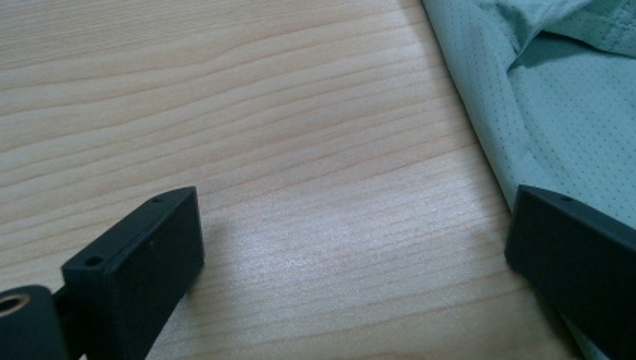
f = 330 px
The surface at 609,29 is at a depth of 12.6cm.
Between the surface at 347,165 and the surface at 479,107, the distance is 5.1cm.
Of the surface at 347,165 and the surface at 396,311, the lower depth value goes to the surface at 396,311.
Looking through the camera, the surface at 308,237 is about 10.3cm away.
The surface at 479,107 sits 11.4cm from the camera.
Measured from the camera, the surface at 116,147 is 11.7cm away.
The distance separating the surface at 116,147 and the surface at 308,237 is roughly 7.7cm.
